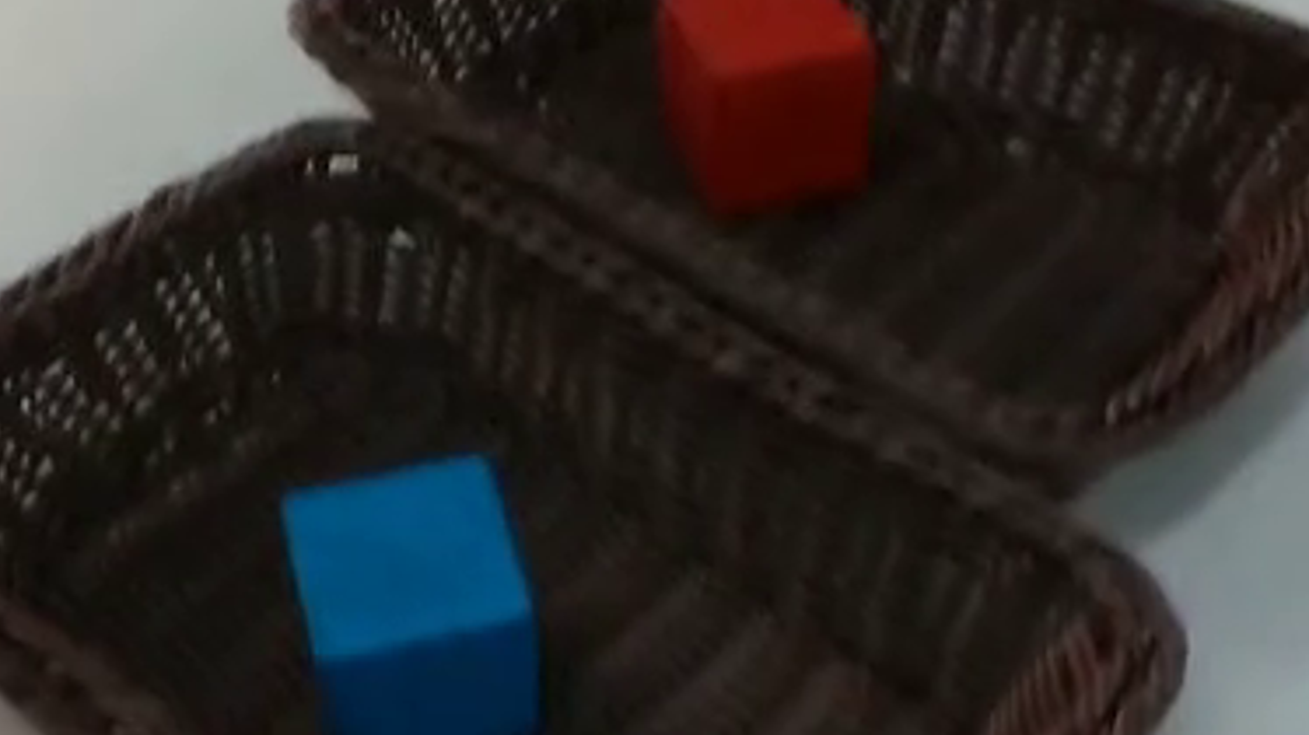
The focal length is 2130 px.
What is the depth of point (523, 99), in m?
0.672
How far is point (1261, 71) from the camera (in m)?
0.599
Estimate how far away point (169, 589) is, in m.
0.537
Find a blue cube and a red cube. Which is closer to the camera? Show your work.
Blue cube: at (404, 558), depth ≈ 47.3 cm
Red cube: at (761, 50), depth ≈ 59.6 cm
Comparison: 47.3 < 59.6
Closer to the camera: blue cube
